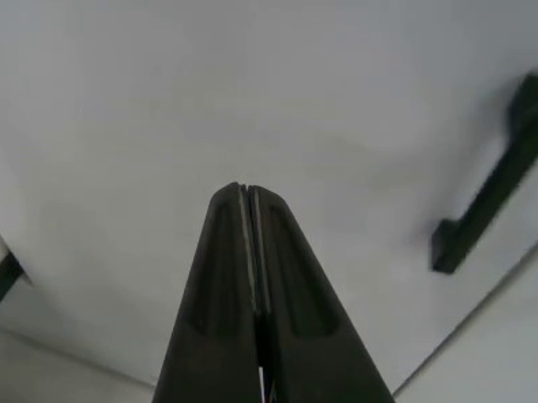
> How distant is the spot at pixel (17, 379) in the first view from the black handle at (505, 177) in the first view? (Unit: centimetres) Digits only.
83.6
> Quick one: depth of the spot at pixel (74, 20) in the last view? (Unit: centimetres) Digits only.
19.7
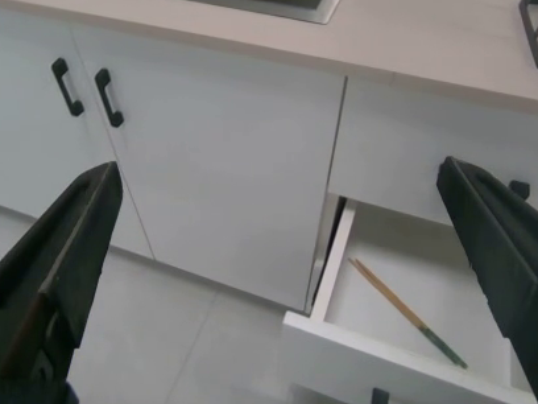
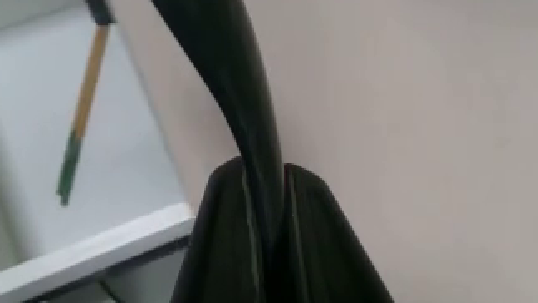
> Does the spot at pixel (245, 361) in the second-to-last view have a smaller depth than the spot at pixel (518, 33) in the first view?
No.
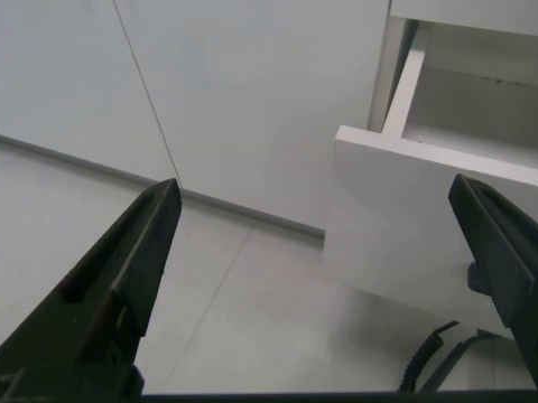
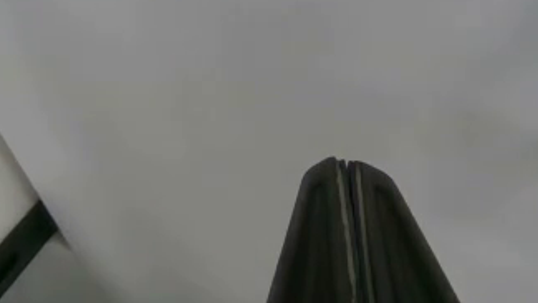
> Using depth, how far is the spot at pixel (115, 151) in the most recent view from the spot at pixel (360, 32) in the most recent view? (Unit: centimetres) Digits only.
20.5
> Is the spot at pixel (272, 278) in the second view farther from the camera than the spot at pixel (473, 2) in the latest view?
Yes.
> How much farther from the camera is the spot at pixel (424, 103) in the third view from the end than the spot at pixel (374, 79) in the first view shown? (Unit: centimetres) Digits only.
4.0
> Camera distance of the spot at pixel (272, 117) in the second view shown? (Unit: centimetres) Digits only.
56.3
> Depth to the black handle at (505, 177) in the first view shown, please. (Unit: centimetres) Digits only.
16.7
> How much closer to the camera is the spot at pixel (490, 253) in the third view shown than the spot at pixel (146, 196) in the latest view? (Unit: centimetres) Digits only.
16.8
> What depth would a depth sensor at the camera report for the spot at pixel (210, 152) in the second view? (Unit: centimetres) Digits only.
65.4
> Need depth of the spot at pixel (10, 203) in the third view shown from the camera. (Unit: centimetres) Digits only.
58.0
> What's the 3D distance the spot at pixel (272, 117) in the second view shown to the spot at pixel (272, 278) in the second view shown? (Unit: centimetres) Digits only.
41.1
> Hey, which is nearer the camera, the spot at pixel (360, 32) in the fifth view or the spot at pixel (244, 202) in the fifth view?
spot at pixel (360, 32) in the fifth view
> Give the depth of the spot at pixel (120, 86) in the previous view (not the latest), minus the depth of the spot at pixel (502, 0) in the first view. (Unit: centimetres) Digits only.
47.8
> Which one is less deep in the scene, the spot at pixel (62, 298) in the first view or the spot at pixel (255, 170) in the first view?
spot at pixel (255, 170) in the first view
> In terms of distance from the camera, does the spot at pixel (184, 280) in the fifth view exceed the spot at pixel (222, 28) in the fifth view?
Yes.
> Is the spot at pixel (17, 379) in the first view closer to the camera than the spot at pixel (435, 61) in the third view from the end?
No.
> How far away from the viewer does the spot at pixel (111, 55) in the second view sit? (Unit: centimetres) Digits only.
56.9
